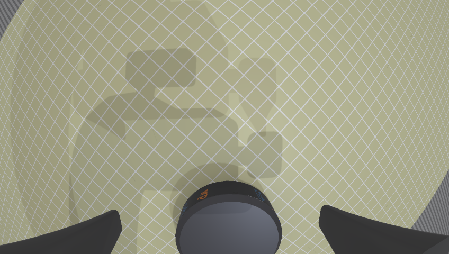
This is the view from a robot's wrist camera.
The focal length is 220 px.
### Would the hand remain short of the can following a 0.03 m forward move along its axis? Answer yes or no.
Yes.

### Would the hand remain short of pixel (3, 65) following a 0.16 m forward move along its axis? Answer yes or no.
No.

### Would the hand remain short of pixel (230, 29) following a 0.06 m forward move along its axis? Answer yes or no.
Yes.

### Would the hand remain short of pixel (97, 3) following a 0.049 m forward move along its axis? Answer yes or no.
Yes.

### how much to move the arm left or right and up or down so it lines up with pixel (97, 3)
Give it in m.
0.114 left, 0.158 up

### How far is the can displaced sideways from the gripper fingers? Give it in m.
0.006 right

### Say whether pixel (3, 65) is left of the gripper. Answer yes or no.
Yes.

